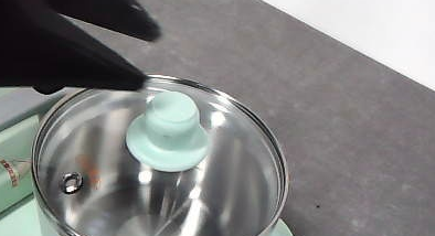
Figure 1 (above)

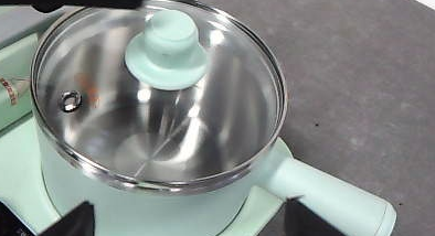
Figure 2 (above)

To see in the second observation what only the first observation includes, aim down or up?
Up.
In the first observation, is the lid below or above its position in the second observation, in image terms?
Below.
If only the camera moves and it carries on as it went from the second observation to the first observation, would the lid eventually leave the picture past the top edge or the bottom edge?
The bottom edge.
